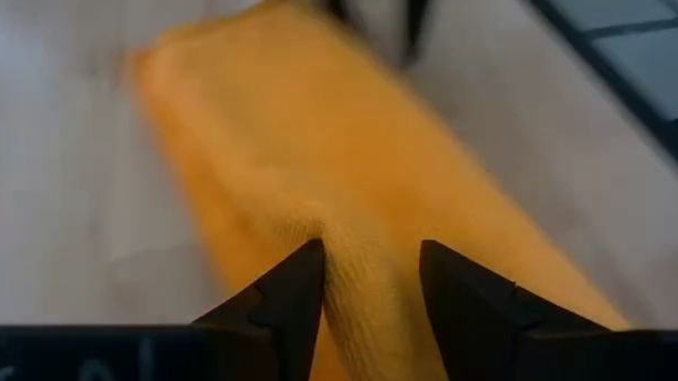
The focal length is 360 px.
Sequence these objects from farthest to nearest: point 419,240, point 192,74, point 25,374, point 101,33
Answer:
point 101,33 > point 192,74 > point 419,240 > point 25,374

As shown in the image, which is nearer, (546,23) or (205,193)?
(205,193)

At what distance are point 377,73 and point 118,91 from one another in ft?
0.41

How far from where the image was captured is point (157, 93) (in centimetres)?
16.5

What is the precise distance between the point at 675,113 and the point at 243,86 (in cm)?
21.2

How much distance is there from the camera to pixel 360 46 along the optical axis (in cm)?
18.0

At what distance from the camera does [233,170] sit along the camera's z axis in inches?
5.45

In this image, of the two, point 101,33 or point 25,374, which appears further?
point 101,33

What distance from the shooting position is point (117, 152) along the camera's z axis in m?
0.15

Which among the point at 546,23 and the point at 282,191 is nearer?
the point at 282,191

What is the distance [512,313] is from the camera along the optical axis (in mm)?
62

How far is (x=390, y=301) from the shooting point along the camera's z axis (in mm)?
109

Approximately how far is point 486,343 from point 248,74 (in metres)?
0.15

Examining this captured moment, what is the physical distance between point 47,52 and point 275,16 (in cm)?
12.0

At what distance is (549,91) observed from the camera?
0.18 meters

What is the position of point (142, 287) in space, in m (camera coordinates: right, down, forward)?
(-0.068, 0.034, 0.125)

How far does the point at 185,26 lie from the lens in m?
0.19

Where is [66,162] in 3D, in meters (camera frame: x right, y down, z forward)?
(-0.115, -0.012, 0.152)

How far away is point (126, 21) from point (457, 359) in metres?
0.23

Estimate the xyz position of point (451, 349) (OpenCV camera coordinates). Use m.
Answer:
(0.027, 0.037, 0.083)

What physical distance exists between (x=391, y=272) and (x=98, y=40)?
198mm

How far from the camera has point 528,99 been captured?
179mm

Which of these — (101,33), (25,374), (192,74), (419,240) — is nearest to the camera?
(25,374)
